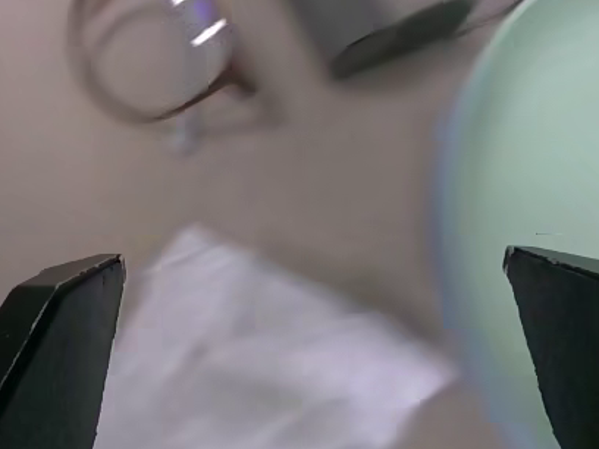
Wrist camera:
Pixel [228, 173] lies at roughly 16.8 centimetres from the camera.
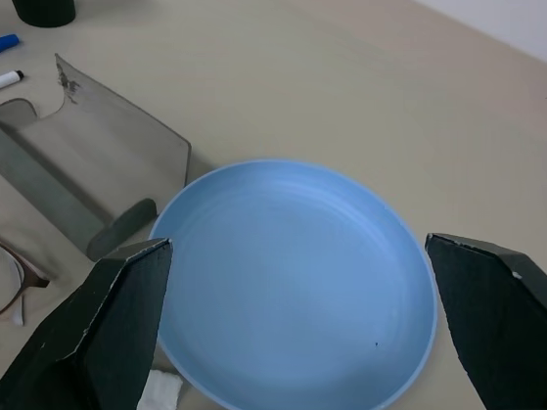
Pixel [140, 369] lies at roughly 7.9 centimetres from the camera.
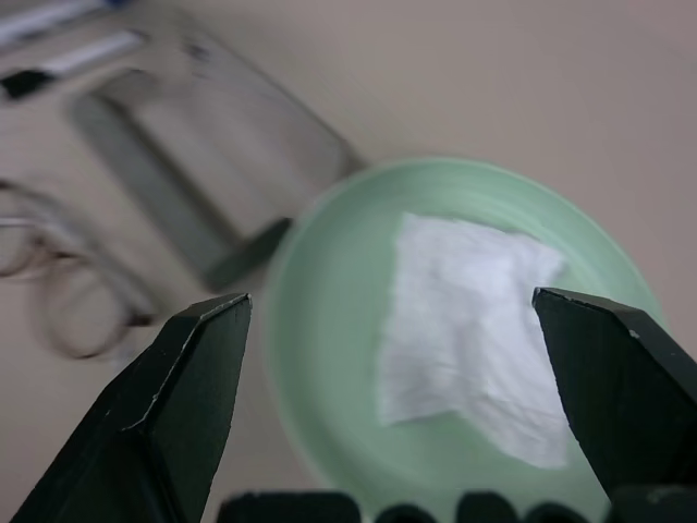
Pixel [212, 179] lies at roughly 24.4 centimetres from the camera.
